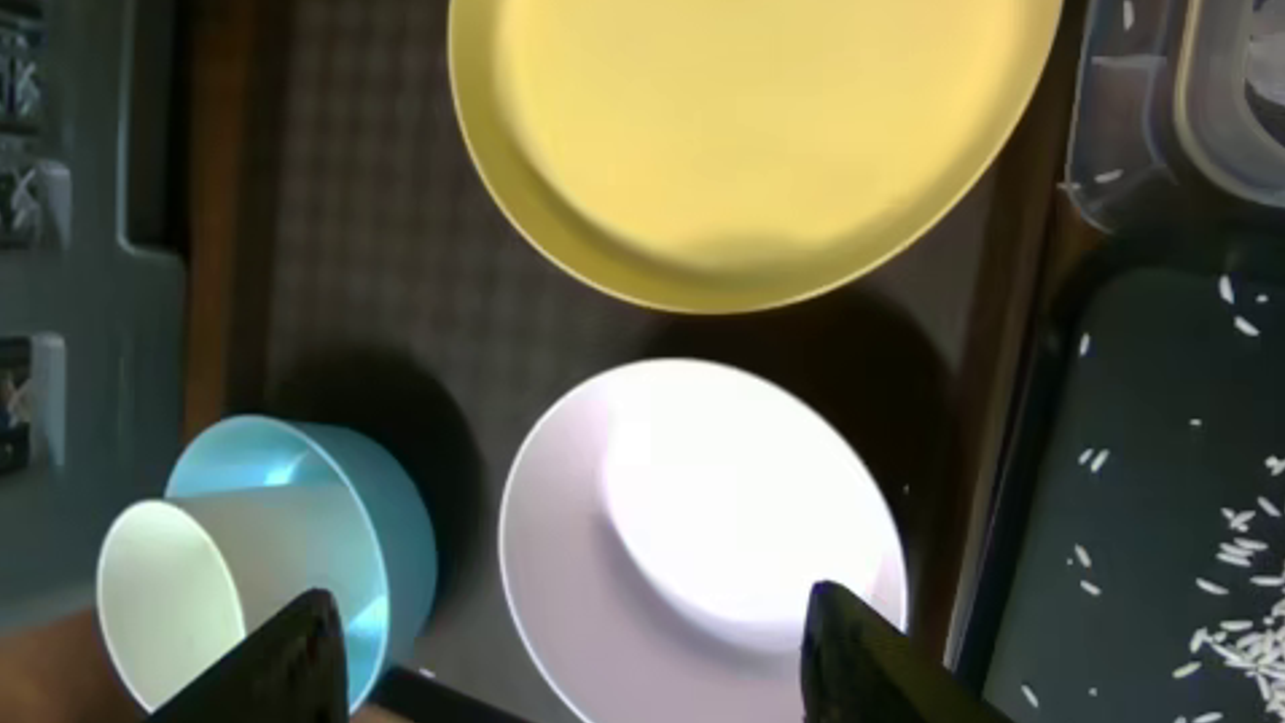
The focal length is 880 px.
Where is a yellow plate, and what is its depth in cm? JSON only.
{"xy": [754, 33], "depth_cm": 26.8}
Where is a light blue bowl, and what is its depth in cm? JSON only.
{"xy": [256, 452], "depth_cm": 33.6}
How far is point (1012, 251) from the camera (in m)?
0.239
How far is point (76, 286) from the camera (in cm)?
36.3
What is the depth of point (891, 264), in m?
0.255
